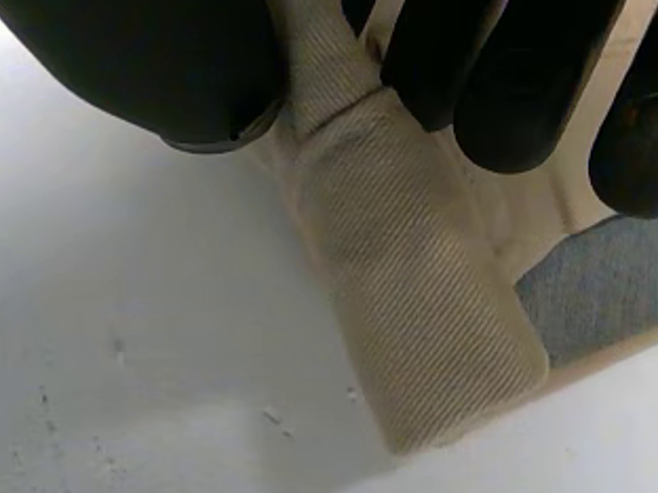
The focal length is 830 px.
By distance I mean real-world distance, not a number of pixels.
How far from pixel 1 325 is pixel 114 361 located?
0.021 meters

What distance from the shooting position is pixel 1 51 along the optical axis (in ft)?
0.544

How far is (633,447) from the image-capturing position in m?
0.190

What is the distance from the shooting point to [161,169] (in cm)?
17.0

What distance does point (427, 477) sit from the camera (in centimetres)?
17.0

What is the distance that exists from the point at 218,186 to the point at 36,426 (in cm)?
5.7

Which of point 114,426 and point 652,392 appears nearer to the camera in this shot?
point 114,426

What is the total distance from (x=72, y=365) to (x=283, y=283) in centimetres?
4.3

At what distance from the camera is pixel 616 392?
193 mm

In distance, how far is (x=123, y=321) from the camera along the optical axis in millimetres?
159

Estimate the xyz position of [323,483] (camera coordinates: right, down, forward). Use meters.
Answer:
(-0.001, 0.045, 0.163)

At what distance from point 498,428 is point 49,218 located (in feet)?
0.332

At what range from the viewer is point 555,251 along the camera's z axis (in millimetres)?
199

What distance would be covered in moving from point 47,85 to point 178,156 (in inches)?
1.14

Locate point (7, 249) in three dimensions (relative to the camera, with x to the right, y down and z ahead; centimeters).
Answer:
(-5.8, 0.0, 15.6)

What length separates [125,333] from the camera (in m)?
0.158

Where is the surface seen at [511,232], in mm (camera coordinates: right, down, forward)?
(43, -3, 195)

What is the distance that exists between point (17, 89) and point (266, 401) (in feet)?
0.255

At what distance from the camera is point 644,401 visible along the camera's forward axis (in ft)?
0.640

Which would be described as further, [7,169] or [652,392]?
[652,392]
